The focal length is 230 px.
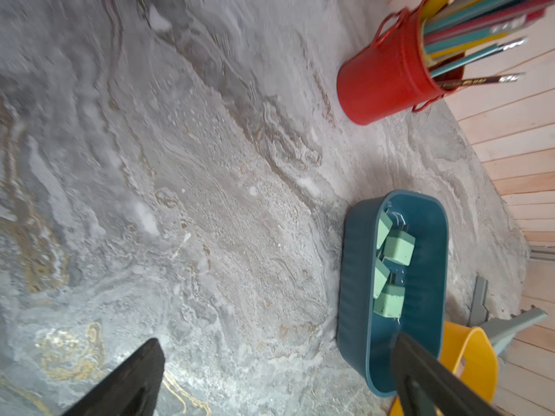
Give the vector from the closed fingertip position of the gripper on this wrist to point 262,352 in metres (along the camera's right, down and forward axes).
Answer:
(-0.019, 0.109, 0.181)

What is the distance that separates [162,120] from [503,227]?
0.781 m

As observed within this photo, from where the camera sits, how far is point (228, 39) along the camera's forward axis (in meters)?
0.258

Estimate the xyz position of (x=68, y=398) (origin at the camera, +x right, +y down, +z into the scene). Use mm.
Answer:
(-175, 149, 192)

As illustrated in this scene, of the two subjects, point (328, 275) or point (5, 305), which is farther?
point (328, 275)

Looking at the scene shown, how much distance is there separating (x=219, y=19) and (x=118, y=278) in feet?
0.873

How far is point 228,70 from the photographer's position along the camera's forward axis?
25.8cm

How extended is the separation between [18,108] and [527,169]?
2.760 ft

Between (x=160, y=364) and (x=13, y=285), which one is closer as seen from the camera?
(x=160, y=364)

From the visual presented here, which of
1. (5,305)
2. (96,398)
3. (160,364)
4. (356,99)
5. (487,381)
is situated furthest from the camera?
(487,381)

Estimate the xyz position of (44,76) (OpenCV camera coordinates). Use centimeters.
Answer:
(-18.7, -9.9, 18.8)

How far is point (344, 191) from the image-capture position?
33.7cm

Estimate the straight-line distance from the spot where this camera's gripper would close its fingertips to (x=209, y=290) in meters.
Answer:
0.172

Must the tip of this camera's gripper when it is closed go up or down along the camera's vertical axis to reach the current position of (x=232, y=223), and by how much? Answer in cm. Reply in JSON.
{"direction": "up", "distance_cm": 3.5}

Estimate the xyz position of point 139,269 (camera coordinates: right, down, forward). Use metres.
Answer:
(-0.129, 0.054, 0.218)

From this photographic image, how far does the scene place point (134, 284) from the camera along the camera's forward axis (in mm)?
216

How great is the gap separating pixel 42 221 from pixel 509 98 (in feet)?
2.234

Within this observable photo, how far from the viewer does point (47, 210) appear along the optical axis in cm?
18.8

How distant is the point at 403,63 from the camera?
24.3 centimetres

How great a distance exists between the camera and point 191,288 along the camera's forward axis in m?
0.239

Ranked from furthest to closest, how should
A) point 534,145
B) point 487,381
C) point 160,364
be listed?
point 534,145 > point 487,381 > point 160,364

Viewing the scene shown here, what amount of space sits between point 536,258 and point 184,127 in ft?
3.331

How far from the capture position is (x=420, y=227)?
36.3 cm

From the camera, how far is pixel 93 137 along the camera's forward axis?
0.665 feet

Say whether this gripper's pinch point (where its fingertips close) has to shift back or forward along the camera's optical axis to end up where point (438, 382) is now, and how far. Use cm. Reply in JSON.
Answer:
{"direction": "back", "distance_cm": 2.8}

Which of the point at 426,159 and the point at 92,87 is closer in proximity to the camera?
the point at 92,87

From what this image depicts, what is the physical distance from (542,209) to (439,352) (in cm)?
56.4
